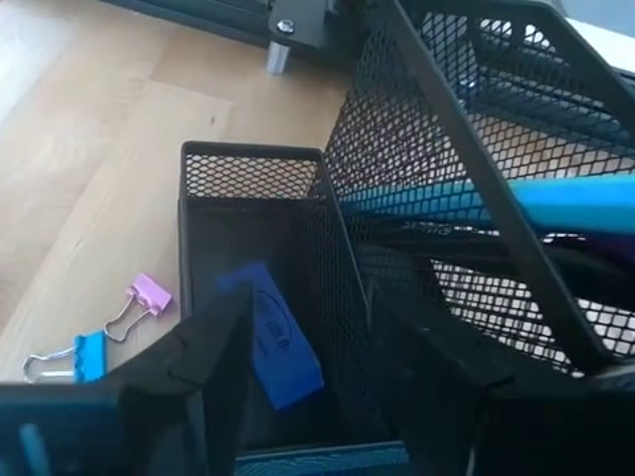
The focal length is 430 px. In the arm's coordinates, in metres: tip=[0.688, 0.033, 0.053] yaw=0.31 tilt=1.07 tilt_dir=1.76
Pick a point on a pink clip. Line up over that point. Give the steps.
Pink clip: at (146, 296)
Spot straight below the gripper: (268, 375)
Gap right in the image ~ -0.044 m
Gap up in the image ~ 0.026 m
Image right, in the arm's axes = (cos(yaw), sin(yaw)) = (cos(0.31), sin(0.31)) = (0.952, 0.305)
Image up, in the arm's axes = (-sin(yaw), cos(yaw)) = (-0.305, 0.952)
Move = gap right * image right + gap up * image up = -0.044 * (0.952, 0.305) + 0.026 * (-0.305, 0.952) = (-0.050, 0.011) m
Goal = tip + move = (0.688, 0.033) + (-0.050, 0.011) = (0.638, 0.044) m
Length of the move = sqrt((-0.050)**2 + 0.011**2) = 0.051 m
Lined up already (within 0.02 m)? 0.051 >= 0.02, so no
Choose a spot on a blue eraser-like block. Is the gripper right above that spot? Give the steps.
Blue eraser-like block: at (270, 333)
Spot straight below the gripper: (268, 375)
Gap right in the image ~ 0.000 m
Gap up in the image ~ 0.014 m
Image right, in the arm's axes = (cos(yaw), sin(yaw)) = (cos(0.31), sin(0.31)) = (0.952, 0.305)
Image up, in the arm's axes = (-sin(yaw), cos(yaw)) = (-0.305, 0.952)
Move = gap right * image right + gap up * image up = 0.000 * (0.952, 0.305) + 0.014 * (-0.305, 0.952) = (-0.004, 0.013) m
Goal = tip + move = (0.688, 0.033) + (-0.004, 0.013) = (0.684, 0.046) m
Length of the move = sqrt((-0.004)**2 + 0.013**2) = 0.014 m
Lined up (within 0.02 m)? 0.014 < 0.02, so yes
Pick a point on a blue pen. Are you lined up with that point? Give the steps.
Blue pen: at (532, 205)
Spot straight below the gripper: (268, 375)
Gap right in the image ~ 0.024 m
Gap up in the image ~ -0.006 m, ignoring height (the point only appears above the landing spot because of the viewpoint)
Image right, in the arm's axes = (cos(yaw), sin(yaw)) = (cos(0.31), sin(0.31)) = (0.952, 0.305)
Image up, in the arm's axes = (-sin(yaw), cos(yaw)) = (-0.305, 0.952)
Move = gap right * image right + gap up * image up = 0.024 * (0.952, 0.305) + (-0.006) * (-0.305, 0.952) = (0.025, 0.002) m
Goal = tip + move = (0.688, 0.033) + (0.025, 0.002) = (0.713, 0.035) m
Length of the move = sqrt(0.025**2 + 0.002**2) = 0.025 m
Lined up (within 0.02 m)? 0.025 >= 0.02, so no
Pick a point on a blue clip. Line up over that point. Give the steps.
Blue clip: at (76, 357)
Spot straight below the gripper: (268, 375)
Gap right in the image ~ -0.062 m
Gap up in the image ~ 0.002 m
Image right, in the arm's axes = (cos(yaw), sin(yaw)) = (cos(0.31), sin(0.31)) = (0.952, 0.305)
Image up, in the arm's axes = (-sin(yaw), cos(yaw)) = (-0.305, 0.952)
Move = gap right * image right + gap up * image up = -0.062 * (0.952, 0.305) + 0.002 * (-0.305, 0.952) = (-0.060, -0.017) m
Goal = tip + move = (0.688, 0.033) + (-0.060, -0.017) = (0.628, 0.016) m
Length of the move = sqrt((-0.060)**2 + (-0.017)**2) = 0.062 m
Lined up already (within 0.02 m)? 0.062 >= 0.02, so no
